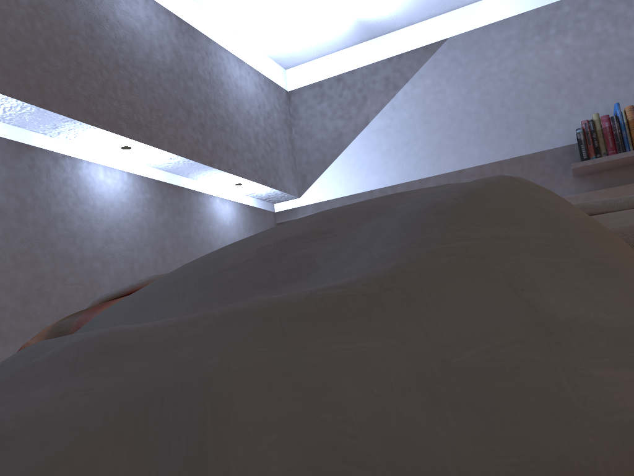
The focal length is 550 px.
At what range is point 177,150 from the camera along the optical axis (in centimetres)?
284

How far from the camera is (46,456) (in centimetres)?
21

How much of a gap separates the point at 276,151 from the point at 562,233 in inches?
141

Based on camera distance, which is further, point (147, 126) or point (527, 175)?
point (527, 175)

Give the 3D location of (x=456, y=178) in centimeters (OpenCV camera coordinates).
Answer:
(89, -38, 352)

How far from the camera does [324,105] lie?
4.01 metres

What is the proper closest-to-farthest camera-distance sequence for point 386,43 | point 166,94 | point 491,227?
point 491,227 < point 166,94 < point 386,43

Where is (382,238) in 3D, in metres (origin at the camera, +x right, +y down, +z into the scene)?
(0.04, 0.00, 0.34)

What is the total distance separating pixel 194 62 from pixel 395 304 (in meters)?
3.12

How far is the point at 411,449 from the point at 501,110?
11.6 feet

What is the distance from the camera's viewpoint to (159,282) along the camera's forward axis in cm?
42

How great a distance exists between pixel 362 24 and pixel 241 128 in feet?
3.60

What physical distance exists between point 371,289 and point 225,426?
10cm

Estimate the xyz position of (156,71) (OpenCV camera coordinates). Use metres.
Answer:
(-0.82, -0.85, 2.81)

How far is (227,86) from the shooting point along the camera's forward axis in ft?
11.1

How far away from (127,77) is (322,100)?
171 centimetres

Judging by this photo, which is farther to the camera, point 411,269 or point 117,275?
point 117,275

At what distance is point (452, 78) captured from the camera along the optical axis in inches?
142

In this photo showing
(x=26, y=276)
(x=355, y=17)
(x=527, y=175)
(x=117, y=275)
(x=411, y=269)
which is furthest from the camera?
(x=355, y=17)

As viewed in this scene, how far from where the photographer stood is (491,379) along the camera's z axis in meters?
0.24

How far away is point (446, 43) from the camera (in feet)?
11.9

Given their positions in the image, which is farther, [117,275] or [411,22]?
[411,22]

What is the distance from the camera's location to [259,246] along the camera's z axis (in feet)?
1.35
